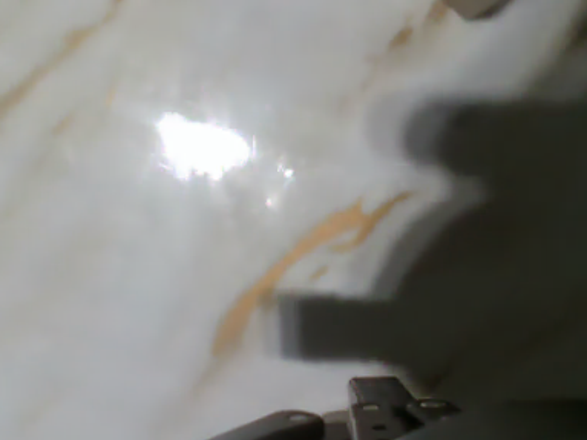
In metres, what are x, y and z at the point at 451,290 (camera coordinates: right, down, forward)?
(0.068, 0.031, 0.305)

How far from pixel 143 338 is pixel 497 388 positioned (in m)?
0.16

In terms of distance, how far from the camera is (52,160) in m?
0.30

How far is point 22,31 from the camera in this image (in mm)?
293

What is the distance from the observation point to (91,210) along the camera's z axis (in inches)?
11.85

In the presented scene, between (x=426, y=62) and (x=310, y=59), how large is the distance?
48mm

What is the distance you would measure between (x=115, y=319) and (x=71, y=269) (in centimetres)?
3.0

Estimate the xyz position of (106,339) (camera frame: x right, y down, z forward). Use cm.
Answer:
(-8.4, 5.4, 30.7)

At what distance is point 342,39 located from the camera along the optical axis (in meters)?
0.29

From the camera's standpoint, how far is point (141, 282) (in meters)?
0.30

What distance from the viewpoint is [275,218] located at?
0.989 ft

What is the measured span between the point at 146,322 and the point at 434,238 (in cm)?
13.2

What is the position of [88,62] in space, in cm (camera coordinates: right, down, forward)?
(-8.8, -6.7, 29.4)

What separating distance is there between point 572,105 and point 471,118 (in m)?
0.04

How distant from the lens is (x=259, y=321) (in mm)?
306

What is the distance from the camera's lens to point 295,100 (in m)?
0.30

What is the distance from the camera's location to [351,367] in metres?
0.31

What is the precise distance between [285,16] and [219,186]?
7.6cm
